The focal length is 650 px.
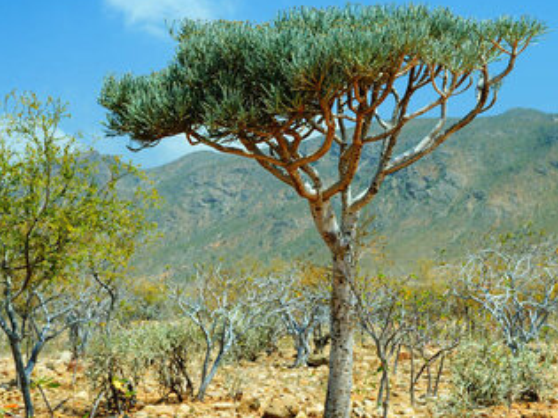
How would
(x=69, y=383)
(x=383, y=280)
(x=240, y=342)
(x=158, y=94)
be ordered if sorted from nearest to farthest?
1. (x=158, y=94)
2. (x=383, y=280)
3. (x=69, y=383)
4. (x=240, y=342)

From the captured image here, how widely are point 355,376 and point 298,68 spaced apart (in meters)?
12.2

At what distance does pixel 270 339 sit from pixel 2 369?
929cm

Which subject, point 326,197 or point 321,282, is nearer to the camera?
point 326,197

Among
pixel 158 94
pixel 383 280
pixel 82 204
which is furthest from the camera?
pixel 383 280

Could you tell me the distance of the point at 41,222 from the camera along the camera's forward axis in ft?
26.9

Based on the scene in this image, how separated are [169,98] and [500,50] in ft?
17.4

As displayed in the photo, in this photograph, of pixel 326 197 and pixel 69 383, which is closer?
pixel 326 197

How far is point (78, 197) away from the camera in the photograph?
858cm

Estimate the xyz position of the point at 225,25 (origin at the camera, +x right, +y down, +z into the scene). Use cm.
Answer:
(-84, -297, 1053)

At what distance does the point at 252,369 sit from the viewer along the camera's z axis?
21.9m

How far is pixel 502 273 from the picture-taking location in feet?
53.6

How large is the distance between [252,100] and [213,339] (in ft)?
43.1

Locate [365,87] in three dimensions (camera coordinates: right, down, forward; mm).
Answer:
(1302, -1822, 9547)

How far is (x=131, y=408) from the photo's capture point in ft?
44.3

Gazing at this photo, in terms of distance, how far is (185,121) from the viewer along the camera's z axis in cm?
1032

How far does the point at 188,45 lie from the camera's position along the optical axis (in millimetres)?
10540

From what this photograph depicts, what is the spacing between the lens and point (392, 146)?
10413 millimetres

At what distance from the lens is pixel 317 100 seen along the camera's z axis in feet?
30.5

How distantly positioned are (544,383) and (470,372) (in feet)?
6.52

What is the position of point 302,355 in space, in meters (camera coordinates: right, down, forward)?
(0.87, 5.16, 23.42)

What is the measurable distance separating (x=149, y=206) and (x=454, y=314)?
1446cm
